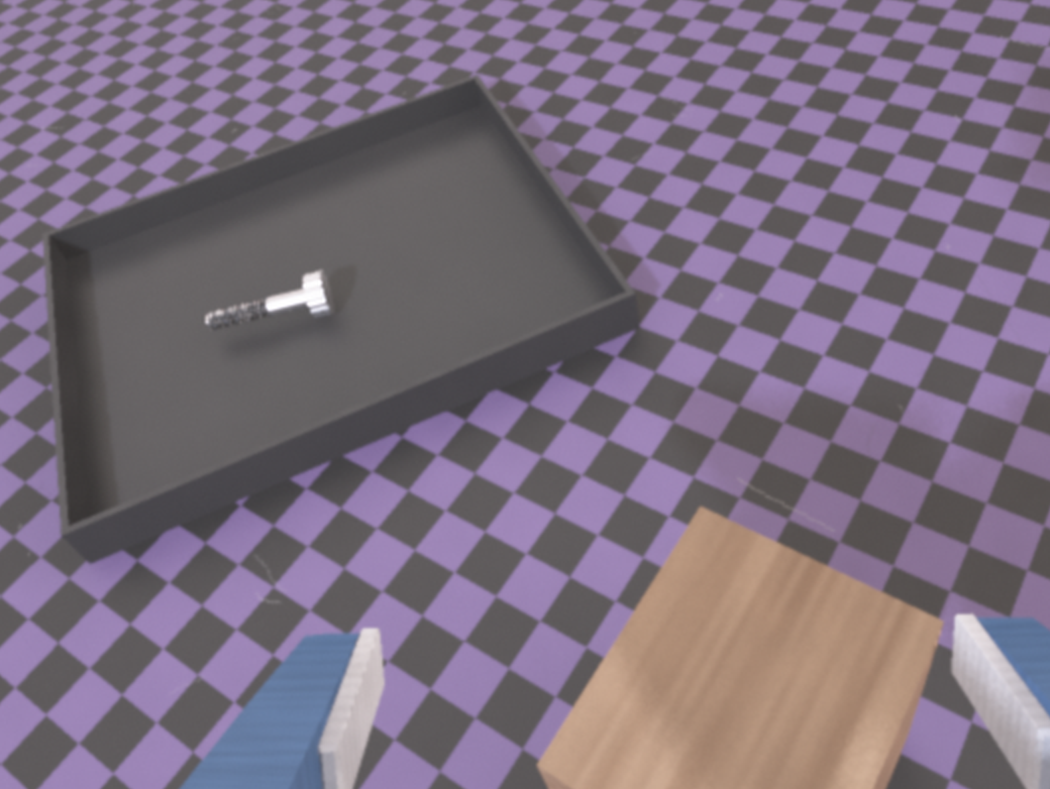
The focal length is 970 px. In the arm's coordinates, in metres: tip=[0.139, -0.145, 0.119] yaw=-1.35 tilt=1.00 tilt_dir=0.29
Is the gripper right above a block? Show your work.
Block: at (747, 678)
Spot straight below the gripper: (683, 763)
Offset right in the image: about 0.012 m
Offset up in the image: about 0.014 m
Image right, in the arm's axes = (cos(yaw), sin(yaw)) = (cos(-1.35), sin(-1.35)) = (0.219, -0.976)
Image up, in the arm's axes = (-sin(yaw), cos(yaw)) = (0.976, 0.219)
Move = offset right * image right + offset up * image up = 0.012 * (0.219, -0.976) + 0.014 * (0.976, 0.219) = (0.016, -0.009) m
New position = tip + move = (0.139, -0.145) + (0.016, -0.009) = (0.155, -0.154) m
Distance to move = sqrt(0.016^2 + (-0.009)^2) = 0.018 m
Lined up (within 0.02 m)? 0.018 < 0.02, so yes
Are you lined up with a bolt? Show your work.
Bolt: at (276, 306)
Spot straight below the gripper: (683, 763)
Offset right in the image: about -0.116 m
Offset up in the image: about 0.159 m
Image right, in the arm's axes = (cos(yaw), sin(yaw)) = (cos(-1.35), sin(-1.35)) = (0.219, -0.976)
Image up, in the arm's axes = (-sin(yaw), cos(yaw)) = (0.976, 0.219)
Move = offset right * image right + offset up * image up = -0.116 * (0.219, -0.976) + 0.159 * (0.976, 0.219) = (0.130, 0.148) m
New position = tip + move = (0.139, -0.145) + (0.130, 0.148) = (0.269, 0.003) m
Distance to move = sqrt(0.130^2 + 0.148^2) = 0.197 m
Lined up (within 0.02 m)? 0.197 >= 0.02, so no
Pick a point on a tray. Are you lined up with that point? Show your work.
Tray: at (403, 276)
Spot straight below the gripper: (683, 763)
Offset right in the image: about -0.079 m
Offset up in the image: about 0.177 m
Image right, in the arm's axes = (cos(yaw), sin(yaw)) = (cos(-1.35), sin(-1.35)) = (0.219, -0.976)
Image up, in the arm's axes = (-sin(yaw), cos(yaw)) = (0.976, 0.219)
Move = offset right * image right + offset up * image up = -0.079 * (0.219, -0.976) + 0.177 * (0.976, 0.219) = (0.155, 0.116) m
New position = tip + move = (0.139, -0.145) + (0.155, 0.116) = (0.294, -0.029) m
Distance to move = sqrt(0.155^2 + 0.116^2) = 0.194 m
Lined up (within 0.02 m)? 0.194 >= 0.02, so no
